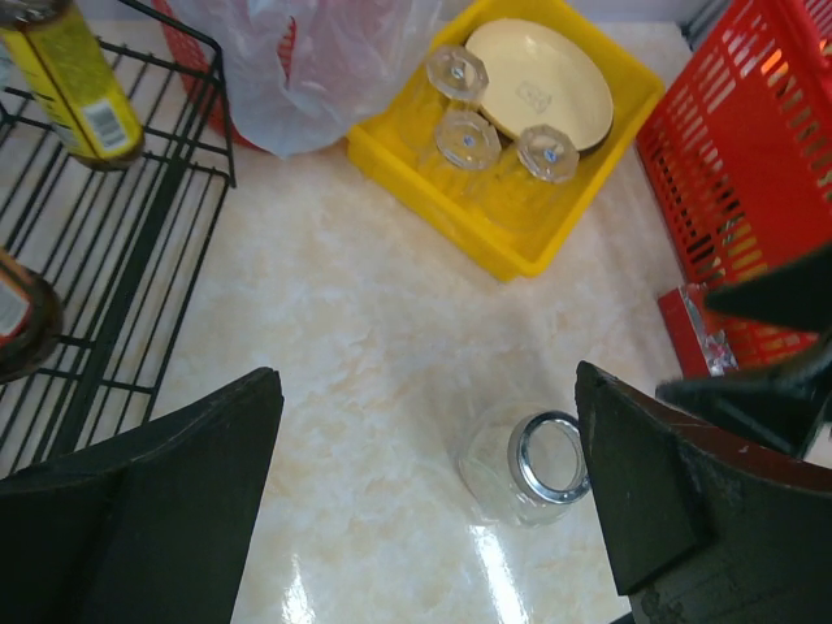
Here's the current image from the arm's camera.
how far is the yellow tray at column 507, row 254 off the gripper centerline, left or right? Right: 77mm
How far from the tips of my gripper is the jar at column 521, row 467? Approx. 248mm
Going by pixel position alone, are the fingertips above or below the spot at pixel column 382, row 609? Above
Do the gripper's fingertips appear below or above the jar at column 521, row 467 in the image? Above
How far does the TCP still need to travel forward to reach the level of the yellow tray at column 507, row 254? Approx. 271mm
